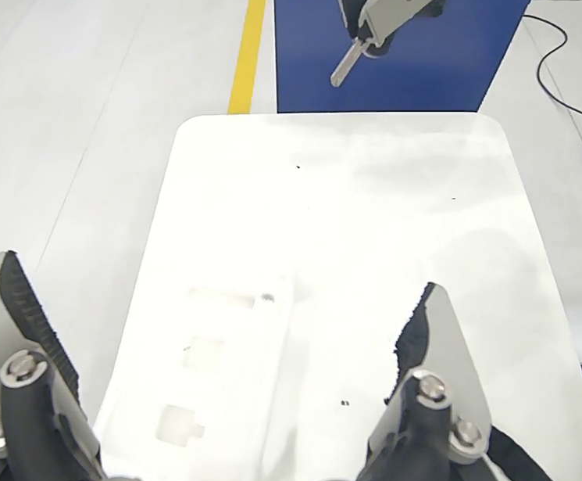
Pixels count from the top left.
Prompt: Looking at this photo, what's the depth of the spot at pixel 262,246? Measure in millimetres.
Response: The camera is 585 millimetres from the spot at pixel 262,246.

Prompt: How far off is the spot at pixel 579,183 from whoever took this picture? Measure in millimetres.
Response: Estimated at 1467 millimetres.

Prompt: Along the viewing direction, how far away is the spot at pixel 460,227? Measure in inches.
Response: That's 24.0 inches.

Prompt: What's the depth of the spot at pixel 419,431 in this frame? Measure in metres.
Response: The camera is 0.079 metres from the spot at pixel 419,431.

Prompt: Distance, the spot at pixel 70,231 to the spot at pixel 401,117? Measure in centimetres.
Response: I get 119.1 centimetres.

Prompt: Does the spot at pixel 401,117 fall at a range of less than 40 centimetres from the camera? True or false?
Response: False

